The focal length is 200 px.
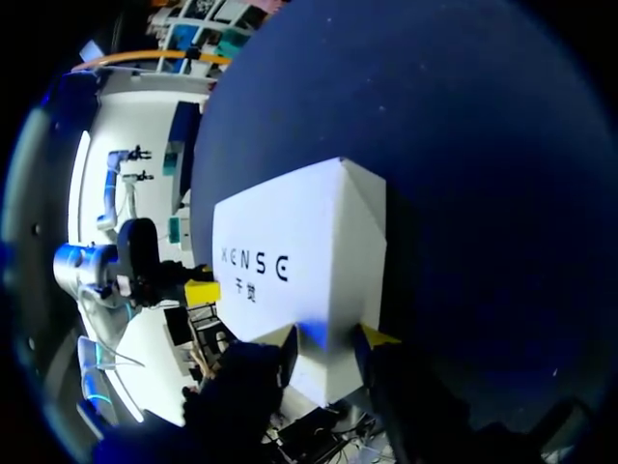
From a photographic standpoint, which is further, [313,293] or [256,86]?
[256,86]

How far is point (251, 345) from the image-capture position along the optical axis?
76mm

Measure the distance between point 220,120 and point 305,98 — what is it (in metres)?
0.336

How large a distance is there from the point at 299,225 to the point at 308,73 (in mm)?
176

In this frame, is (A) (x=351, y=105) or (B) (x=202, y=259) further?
(B) (x=202, y=259)

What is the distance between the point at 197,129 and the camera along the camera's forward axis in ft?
3.247

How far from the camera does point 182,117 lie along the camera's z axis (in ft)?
2.876

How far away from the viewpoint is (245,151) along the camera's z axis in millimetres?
250

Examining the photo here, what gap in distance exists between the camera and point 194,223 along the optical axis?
563 mm

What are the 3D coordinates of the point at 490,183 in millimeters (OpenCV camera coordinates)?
(83, -32, 71)

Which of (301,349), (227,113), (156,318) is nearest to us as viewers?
(301,349)

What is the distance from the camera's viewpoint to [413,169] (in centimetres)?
10.1

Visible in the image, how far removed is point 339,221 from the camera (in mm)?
88

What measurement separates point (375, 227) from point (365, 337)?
0.056 metres

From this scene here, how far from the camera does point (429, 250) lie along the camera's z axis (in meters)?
0.100

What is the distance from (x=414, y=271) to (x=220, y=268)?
186 millimetres

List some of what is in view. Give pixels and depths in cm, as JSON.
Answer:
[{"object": "box", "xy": [291, 251], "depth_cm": 10.7}]

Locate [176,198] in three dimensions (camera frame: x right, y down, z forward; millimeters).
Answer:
(-1107, -371, 1204)
